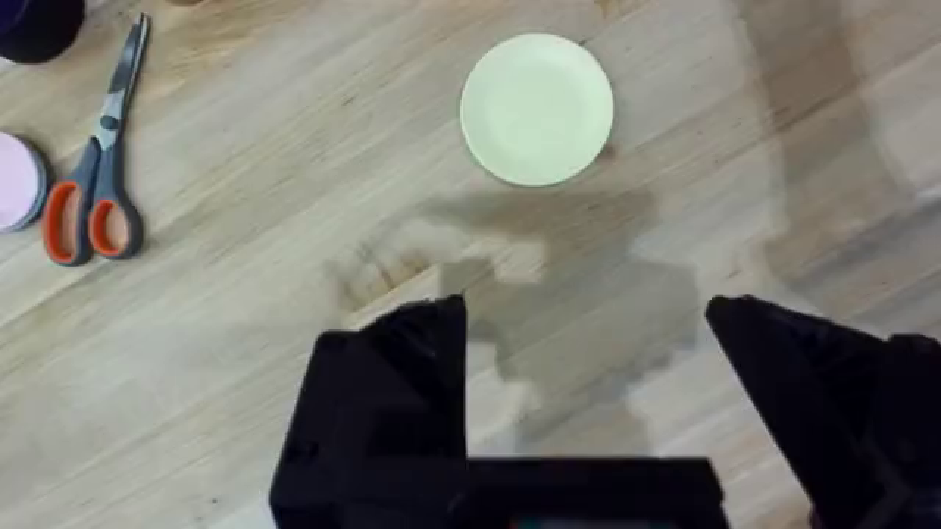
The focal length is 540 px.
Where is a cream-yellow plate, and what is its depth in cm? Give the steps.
Location: (537, 100)
Opposite edges: (460, 110), (612, 110)
Span in the image = 612 - 460 = 152 px
Physical span ≈ 11.4 cm
Distance from the camera = focal length × physical span / span in the image = 540 × 11.4 / 152 = 40.5 cm
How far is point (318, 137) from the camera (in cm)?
42.5
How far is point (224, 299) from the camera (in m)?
0.432
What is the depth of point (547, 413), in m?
0.416
